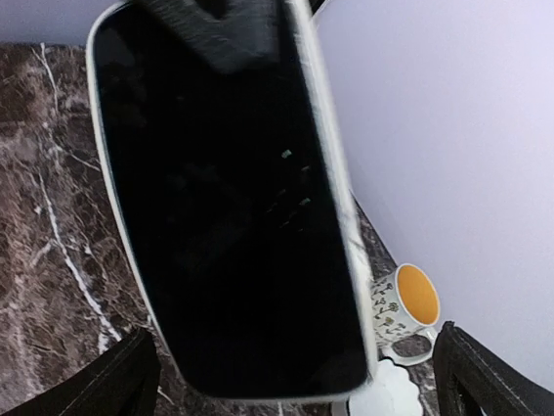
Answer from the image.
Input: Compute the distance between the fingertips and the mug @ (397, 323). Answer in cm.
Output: 30.7 centimeters
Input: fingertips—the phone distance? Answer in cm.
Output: 5.7 centimeters
